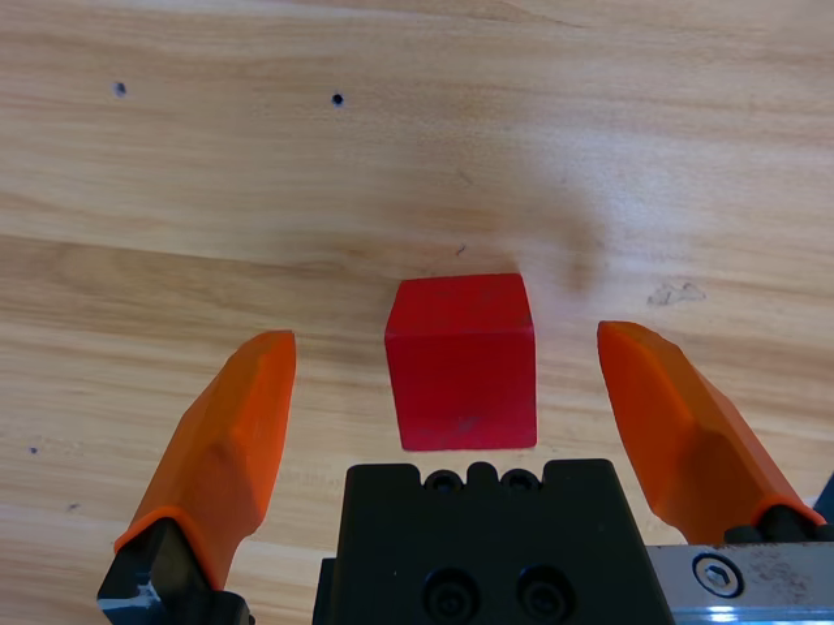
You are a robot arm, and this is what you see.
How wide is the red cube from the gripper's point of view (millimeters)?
~38 millimetres

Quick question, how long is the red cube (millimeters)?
~54 millimetres

